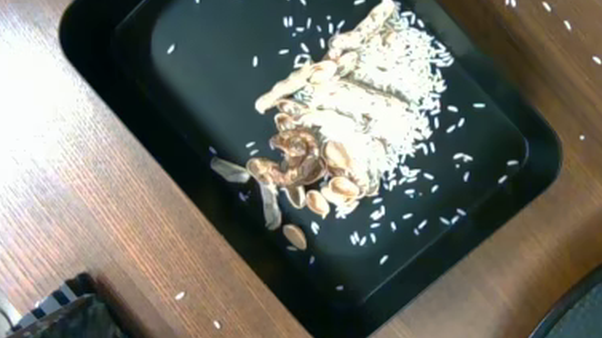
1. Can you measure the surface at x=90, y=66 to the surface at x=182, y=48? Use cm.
Looks like 5.9cm.
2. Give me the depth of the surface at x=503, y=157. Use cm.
Roughly 31.7cm from the viewpoint.
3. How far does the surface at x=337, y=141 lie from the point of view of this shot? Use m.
The surface at x=337, y=141 sits about 0.337m away.
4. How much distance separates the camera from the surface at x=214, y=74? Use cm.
It's about 35.2cm away.
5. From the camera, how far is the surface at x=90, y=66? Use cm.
It's 35.2cm away.
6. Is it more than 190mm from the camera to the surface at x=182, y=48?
yes
